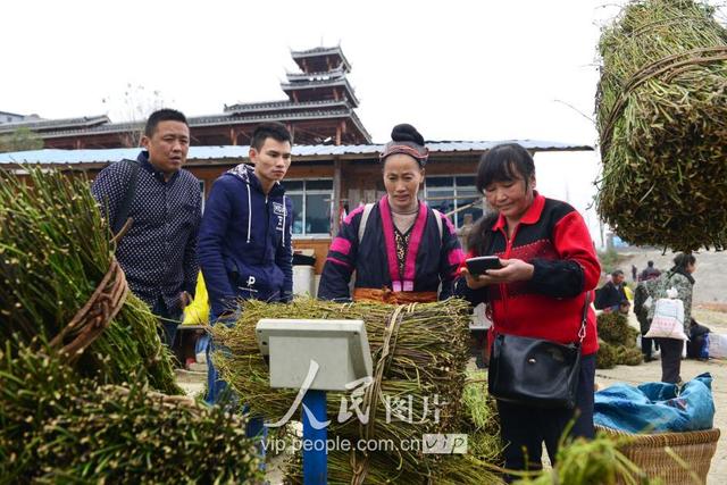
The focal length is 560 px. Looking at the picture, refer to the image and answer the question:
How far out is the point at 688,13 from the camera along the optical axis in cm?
216

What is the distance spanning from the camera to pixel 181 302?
9.75 ft

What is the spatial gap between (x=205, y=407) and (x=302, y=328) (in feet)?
1.39

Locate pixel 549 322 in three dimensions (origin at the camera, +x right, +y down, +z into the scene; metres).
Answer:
(0.73, 0.31, 2.19)

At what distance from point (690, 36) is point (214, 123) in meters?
21.6

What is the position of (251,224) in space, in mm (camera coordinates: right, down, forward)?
(-615, -100, 3055)

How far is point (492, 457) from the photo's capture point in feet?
8.93

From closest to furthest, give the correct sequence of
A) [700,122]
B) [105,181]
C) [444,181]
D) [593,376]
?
1. [700,122]
2. [593,376]
3. [105,181]
4. [444,181]

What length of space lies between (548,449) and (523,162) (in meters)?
1.18

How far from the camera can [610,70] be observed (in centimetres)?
216

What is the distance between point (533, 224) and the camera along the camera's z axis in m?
2.27

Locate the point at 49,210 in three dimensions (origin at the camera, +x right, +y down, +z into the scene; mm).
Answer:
(-709, -72, 1256)

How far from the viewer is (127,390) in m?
1.13

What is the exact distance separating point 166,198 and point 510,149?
1.77 meters

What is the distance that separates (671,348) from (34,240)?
720cm

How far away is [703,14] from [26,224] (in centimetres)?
241

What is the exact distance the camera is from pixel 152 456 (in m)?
1.04

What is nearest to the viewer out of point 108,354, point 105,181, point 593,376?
point 108,354

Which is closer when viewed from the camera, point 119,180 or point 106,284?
point 106,284

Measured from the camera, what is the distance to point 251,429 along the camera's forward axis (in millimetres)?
2652

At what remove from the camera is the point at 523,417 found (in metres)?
2.28

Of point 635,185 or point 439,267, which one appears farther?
point 439,267
